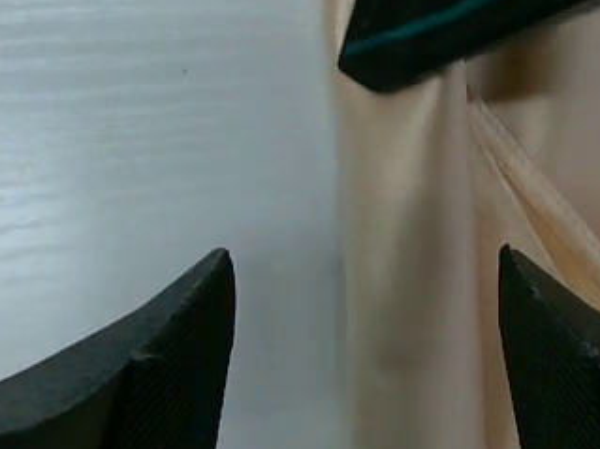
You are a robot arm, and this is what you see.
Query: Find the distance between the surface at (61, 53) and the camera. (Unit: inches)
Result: Around 6.3 in.
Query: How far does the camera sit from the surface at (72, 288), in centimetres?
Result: Around 17.2 cm.
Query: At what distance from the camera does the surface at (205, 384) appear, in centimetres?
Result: Around 12.6 cm.
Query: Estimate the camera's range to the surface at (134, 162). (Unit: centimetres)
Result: Around 16.8 cm.
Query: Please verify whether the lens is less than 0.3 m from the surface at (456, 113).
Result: Yes.
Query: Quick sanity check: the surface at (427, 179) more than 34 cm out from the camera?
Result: No.
